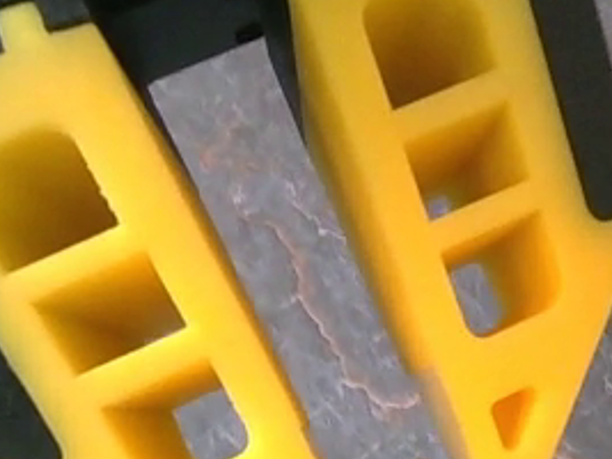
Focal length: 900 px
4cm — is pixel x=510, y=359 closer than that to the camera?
No.
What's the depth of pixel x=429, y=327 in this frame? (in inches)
Around 3.4in.
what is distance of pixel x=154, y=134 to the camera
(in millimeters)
Around 88mm.
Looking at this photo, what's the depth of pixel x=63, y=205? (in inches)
Around 3.7in.
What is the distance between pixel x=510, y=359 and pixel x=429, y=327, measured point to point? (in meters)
Around 0.009m.
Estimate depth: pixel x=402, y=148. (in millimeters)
Around 86mm.
